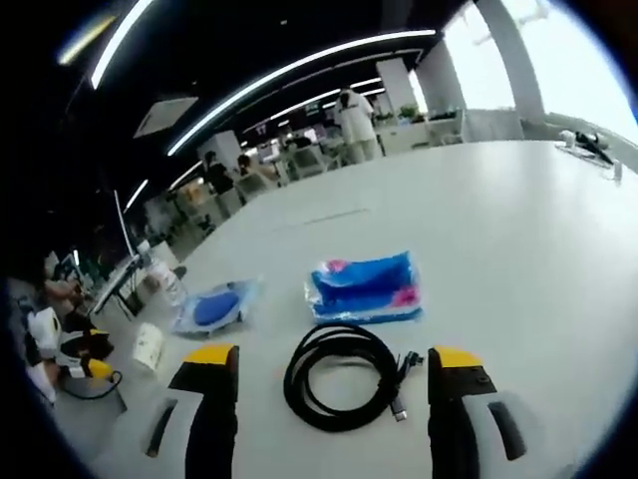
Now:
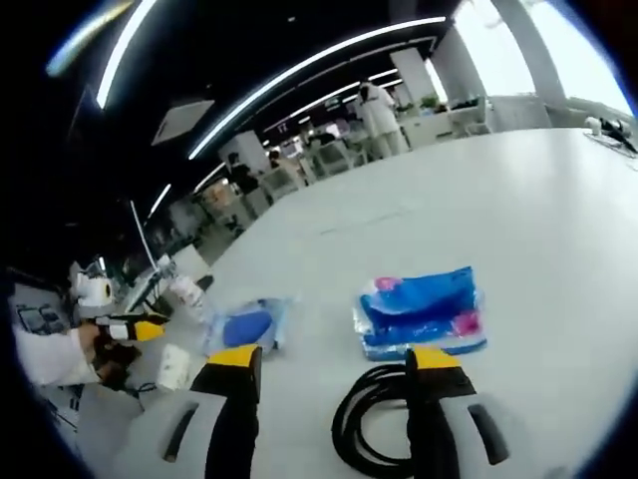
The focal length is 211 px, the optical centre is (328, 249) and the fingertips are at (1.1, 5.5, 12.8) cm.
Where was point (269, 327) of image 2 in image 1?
[235, 305]
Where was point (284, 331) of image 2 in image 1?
[247, 307]
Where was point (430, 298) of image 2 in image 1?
[370, 273]
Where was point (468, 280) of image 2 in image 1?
[403, 257]
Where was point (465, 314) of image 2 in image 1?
[403, 289]
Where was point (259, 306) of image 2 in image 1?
[228, 289]
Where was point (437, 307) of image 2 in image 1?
[377, 281]
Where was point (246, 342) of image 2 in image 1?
[215, 319]
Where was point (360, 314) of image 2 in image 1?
[311, 287]
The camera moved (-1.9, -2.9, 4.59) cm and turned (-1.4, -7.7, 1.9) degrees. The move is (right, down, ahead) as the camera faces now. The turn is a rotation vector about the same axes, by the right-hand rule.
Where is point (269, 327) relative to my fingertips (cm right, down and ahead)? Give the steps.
In image 1: (235, 305)
Lens distortion: small
With the camera's turn undone = (235, 305) rotated by (1.4, 7.7, -1.9) degrees = (269, 299)
Shift in y = 299 - 327 = -28 px
Pixels from centre = 299 - 249 = 50 px
Depth = (focal length * move down - pixels from centre * move ahead) / shift = (211 * (-2.9) - 50 * 4.59) / (-28) = (-611.9 - 229.5) / (-28) = -841.4 / (-28) = 30.1 cm
Right of the camera: about -9.2 cm
Down from the camera: about 12.1 cm
From the fingertips = (right, down, depth) - fingertips = (-9.2, 12.1, 30.1) - (1.1, 5.5, 12.8) = (-10.3, 6.6, 17.3) cm
Between the fingers? no
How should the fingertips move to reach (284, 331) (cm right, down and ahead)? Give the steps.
In image 1: (247, 307)
Lens distortion: small
With the camera's turn undone = (247, 307) rotated by (1.4, 7.7, -1.9) degrees = (280, 301)
Shift in y = 301 - 331 = -30 px
Pixels from centre = 301 - 249 = 52 px
Depth = (focal length * move down - pixels from centre * move ahead) / shift = (211 * (-2.9) - 52 * 4.59) / (-30) = (-611.9 - 238.68) / (-30) = -850.58 / (-30) = 28.4 cm
Right of the camera: about -6.5 cm
Down from the camera: about 11.9 cm
From the fingertips = (right, down, depth) - fingertips = (-6.5, 11.9, 28.4) - (1.1, 5.5, 12.8) = (-7.6, 6.4, 15.6) cm
Between the fingers? no
